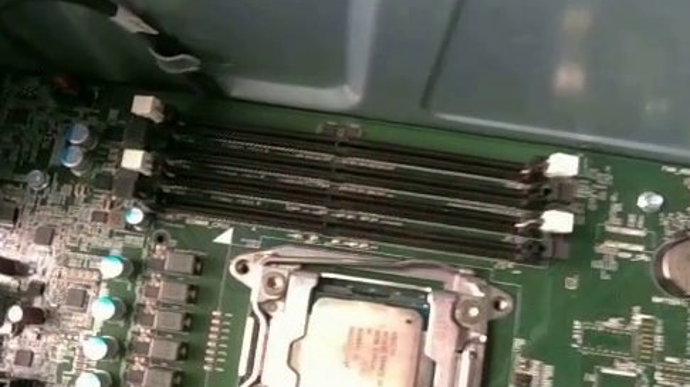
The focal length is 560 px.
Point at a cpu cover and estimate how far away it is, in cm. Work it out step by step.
Position in the image: (457, 366)
Edge pixels: (242, 350), (480, 378)
Size in the image = sqrt((480 - 242)^2 + (378 - 350)^2) = 240 px
True size ≈ 8.4 cm
Distance = focal length * true size / size in the image = 560 * 8.4 / 240 = 19.6 cm
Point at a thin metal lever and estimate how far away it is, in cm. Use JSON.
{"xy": [355, 261], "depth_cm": 20.1}
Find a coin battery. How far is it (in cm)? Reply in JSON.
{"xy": [687, 264], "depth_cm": 20.0}
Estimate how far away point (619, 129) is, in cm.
19.6
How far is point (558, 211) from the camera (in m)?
0.192
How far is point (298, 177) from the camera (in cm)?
20.8
